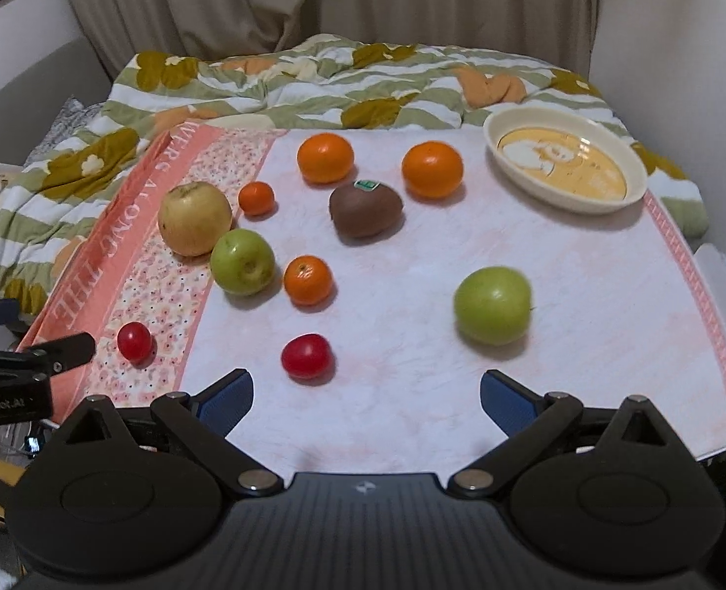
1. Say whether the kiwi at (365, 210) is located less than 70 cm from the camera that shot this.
Yes
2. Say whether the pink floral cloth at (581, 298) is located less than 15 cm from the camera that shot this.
No
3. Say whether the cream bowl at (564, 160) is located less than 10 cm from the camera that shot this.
No
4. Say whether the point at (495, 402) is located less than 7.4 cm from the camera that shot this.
No
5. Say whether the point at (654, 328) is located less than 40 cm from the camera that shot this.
Yes
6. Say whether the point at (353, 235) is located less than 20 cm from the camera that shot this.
No
